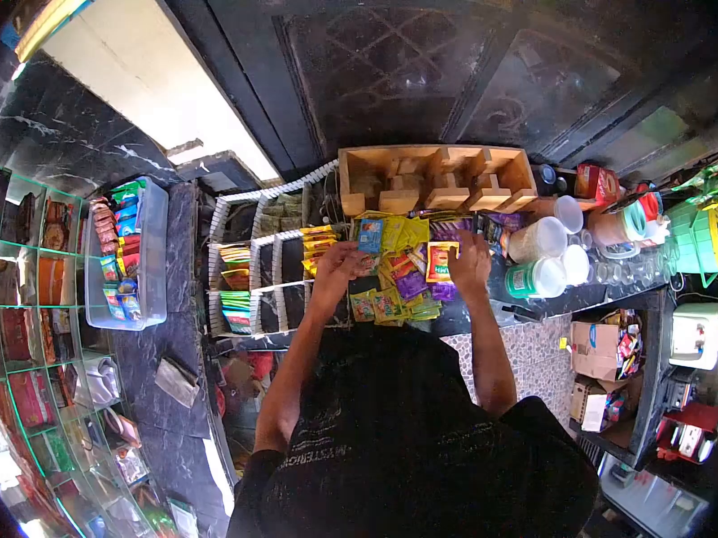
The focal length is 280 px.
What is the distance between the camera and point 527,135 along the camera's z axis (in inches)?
22.31

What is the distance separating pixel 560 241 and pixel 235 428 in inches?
51.20

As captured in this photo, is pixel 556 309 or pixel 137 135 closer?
pixel 137 135

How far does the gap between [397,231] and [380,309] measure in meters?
0.188

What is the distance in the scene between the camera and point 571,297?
0.662 metres

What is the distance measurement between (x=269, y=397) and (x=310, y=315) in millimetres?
154

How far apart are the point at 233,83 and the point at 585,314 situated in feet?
6.299

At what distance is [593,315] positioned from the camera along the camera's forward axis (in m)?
1.176

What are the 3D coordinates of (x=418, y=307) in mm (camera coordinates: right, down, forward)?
(141, 91, 638)

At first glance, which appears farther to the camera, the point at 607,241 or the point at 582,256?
the point at 607,241

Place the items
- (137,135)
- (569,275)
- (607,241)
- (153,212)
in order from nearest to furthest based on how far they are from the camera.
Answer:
(137,135) < (153,212) < (569,275) < (607,241)

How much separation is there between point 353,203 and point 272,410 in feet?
1.410

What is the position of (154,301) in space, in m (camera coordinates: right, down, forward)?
(-0.421, 0.068, 0.450)

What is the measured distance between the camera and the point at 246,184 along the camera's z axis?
59.2 centimetres

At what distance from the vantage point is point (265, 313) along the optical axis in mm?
673

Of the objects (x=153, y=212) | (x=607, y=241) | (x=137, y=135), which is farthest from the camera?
(x=607, y=241)

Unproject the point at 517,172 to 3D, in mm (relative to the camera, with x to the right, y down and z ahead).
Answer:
(402, -242, 582)

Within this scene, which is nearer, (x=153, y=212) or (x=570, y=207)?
(x=153, y=212)

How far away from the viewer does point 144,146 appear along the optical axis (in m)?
0.377

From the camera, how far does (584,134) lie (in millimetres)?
435

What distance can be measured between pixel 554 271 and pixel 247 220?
764 millimetres

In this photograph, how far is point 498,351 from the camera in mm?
432

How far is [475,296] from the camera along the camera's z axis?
472mm
